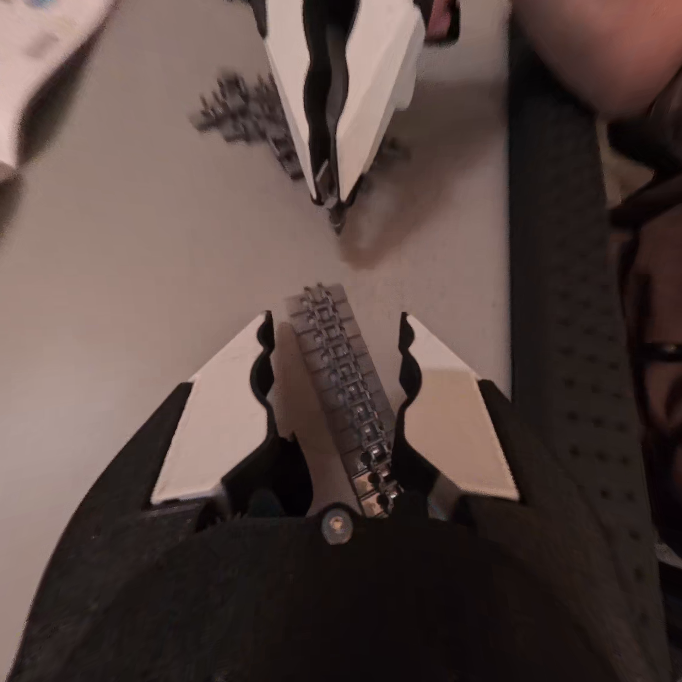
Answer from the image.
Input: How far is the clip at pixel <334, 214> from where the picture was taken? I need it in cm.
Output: about 14.1 cm
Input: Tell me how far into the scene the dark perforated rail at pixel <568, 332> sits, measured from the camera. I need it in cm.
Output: about 20.2 cm
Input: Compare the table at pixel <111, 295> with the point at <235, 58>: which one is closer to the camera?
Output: the table at pixel <111, 295>
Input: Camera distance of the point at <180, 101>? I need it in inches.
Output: about 7.4 in
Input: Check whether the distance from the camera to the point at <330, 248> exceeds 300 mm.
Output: no
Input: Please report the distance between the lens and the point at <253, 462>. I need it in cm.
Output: about 6.7 cm
